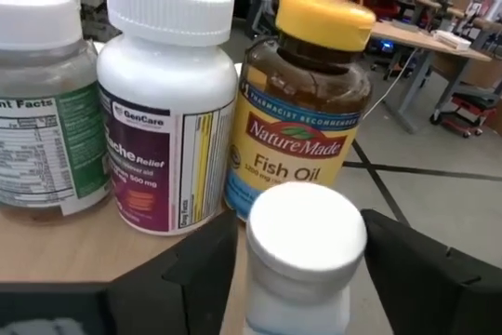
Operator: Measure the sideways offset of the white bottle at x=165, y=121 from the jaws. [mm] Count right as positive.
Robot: -57
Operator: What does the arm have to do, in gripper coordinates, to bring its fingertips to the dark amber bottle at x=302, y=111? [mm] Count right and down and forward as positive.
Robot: [6, -30, 52]
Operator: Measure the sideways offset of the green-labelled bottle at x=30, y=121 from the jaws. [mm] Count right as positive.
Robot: -118
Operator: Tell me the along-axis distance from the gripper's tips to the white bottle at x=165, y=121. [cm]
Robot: 3.8
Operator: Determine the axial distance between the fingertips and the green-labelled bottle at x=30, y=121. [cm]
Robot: 3.7
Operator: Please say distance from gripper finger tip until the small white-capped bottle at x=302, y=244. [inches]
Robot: 0.9
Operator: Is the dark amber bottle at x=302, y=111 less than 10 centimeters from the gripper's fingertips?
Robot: yes
